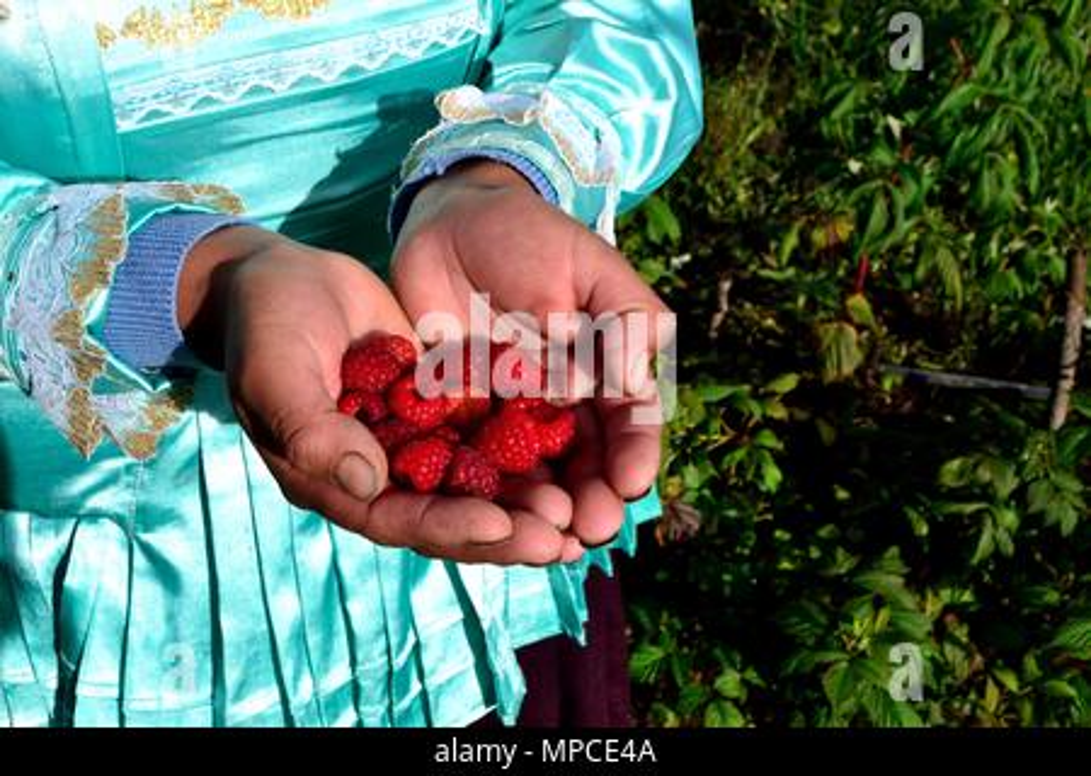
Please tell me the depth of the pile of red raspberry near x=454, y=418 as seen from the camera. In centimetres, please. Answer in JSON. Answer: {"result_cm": 92.7}
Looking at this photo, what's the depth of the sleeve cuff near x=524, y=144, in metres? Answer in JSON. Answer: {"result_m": 0.887}
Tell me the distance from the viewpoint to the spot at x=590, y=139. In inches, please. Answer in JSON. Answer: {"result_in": 36.0}
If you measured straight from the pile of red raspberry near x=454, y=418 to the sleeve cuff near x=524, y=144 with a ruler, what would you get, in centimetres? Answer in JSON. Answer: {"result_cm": 13.0}
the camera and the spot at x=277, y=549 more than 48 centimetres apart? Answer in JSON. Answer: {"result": true}
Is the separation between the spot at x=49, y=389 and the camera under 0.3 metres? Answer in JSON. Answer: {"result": false}
